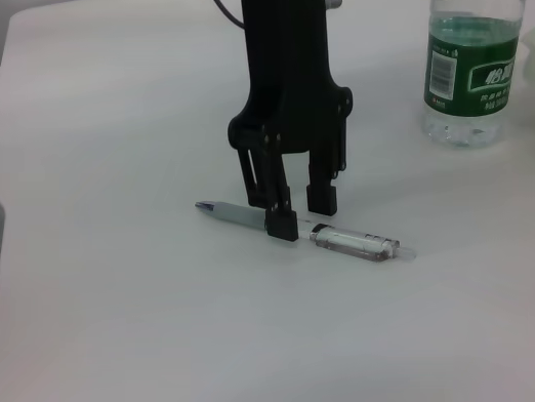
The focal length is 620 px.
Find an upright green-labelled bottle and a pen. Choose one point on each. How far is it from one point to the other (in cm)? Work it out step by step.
Upright green-labelled bottle: at (471, 41), depth ~ 40.3 cm
Pen: at (338, 239), depth ~ 38.2 cm
Offset across the image ~ 15.4 cm
Depth offset = 40.3 - 38.2 = 2.1 cm
Total distance = sqrt(offset across the image**2 + depth offset**2) = sqrt(15.4**2 + 2.1**2) = 15.5 cm
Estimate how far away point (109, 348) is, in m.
0.334
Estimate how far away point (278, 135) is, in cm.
33.0
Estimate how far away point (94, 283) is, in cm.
37.4
